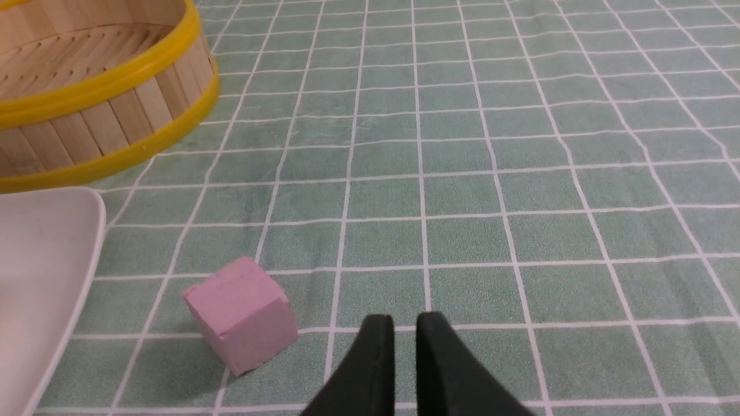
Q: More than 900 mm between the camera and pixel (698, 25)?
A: no
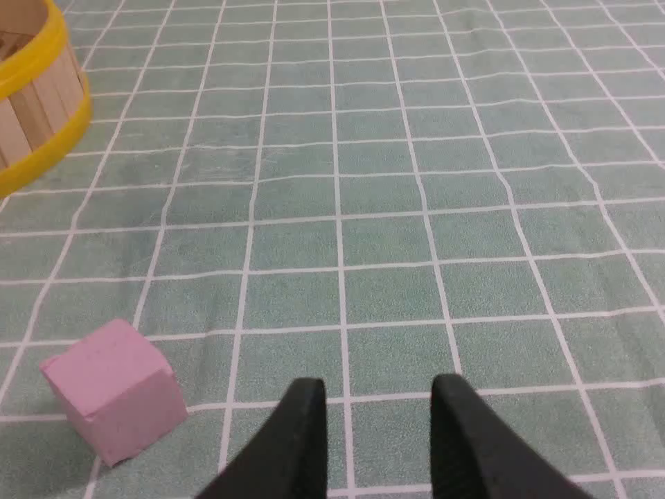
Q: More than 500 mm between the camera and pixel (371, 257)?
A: no
